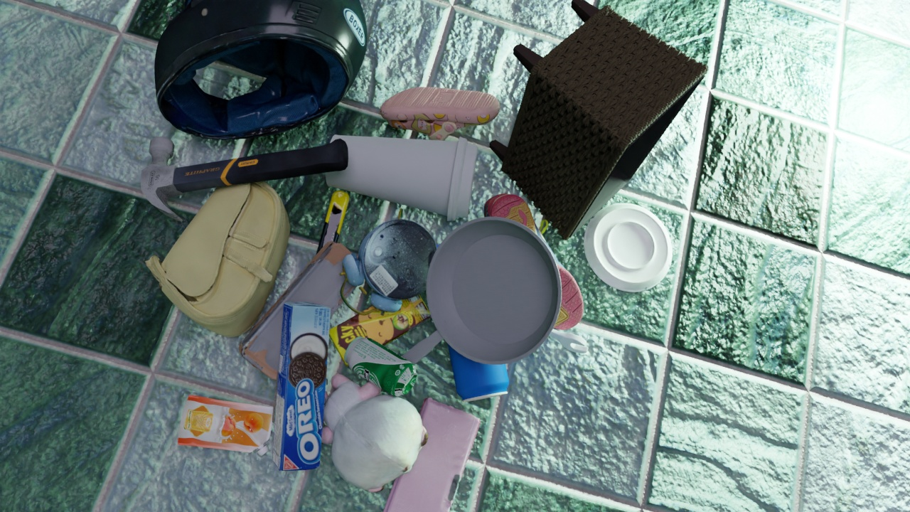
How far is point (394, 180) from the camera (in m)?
0.951
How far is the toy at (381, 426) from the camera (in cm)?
91.8
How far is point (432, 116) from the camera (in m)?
1.027
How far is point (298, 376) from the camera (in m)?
0.877
